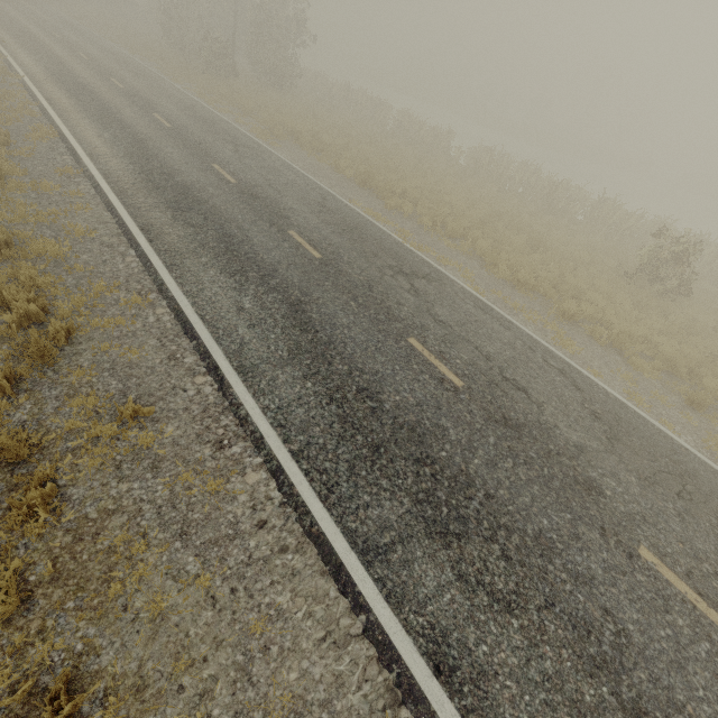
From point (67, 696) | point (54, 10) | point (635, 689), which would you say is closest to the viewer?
point (67, 696)

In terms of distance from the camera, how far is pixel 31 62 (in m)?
17.0

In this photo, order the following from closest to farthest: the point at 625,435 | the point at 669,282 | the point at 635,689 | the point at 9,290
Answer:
the point at 635,689, the point at 9,290, the point at 625,435, the point at 669,282

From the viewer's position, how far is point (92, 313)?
639 cm

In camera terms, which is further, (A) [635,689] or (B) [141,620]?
(A) [635,689]

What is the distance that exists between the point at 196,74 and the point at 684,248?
99.9 ft

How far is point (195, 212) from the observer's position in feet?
31.6

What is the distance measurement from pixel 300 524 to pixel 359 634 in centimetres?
133

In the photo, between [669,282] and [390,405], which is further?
[669,282]

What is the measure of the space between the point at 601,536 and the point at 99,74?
1055 inches

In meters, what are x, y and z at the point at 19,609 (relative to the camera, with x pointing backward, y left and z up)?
(-3.40, 3.21, -2.37)

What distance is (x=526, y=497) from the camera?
5.36m

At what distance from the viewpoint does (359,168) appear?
16.7 metres

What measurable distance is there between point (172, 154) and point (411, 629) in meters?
14.8

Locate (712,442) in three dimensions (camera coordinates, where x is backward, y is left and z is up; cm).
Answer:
(-793, -782, -185)

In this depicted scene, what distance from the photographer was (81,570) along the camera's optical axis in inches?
146

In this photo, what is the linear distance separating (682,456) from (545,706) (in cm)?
587

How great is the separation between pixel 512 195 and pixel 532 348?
14.4 m

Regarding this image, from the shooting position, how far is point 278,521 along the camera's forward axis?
452 cm

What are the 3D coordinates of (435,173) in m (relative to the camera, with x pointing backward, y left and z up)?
(-20.20, -4.32, 10.45)

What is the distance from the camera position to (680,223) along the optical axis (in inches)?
1211

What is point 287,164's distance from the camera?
585 inches

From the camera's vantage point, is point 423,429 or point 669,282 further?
point 669,282
